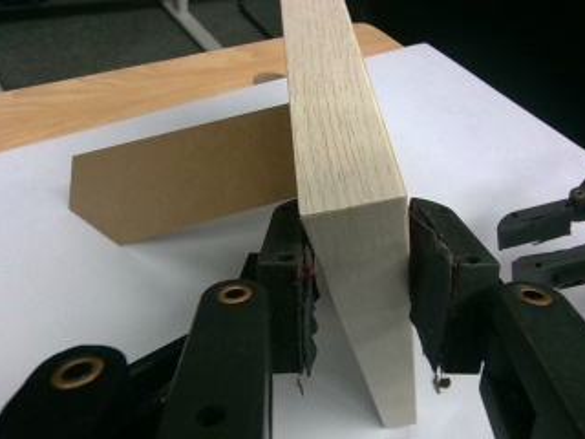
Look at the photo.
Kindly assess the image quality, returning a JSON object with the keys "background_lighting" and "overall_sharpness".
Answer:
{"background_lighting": "dark", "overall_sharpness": "slightly soft"}
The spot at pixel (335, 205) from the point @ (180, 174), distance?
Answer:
19.4 cm.
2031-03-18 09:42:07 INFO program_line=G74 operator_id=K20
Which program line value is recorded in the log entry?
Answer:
The recorded program line value is G74.
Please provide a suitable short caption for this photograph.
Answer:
A black gripper grasps a pale wood-grained block over a white surface.
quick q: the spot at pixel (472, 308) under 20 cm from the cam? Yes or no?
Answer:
Yes.
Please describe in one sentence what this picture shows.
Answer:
A black gripper holds a pale, wood-grained block between its two jaws above a white surface, with a flat-sided brown object behind it and part of another black mechanism at the right.
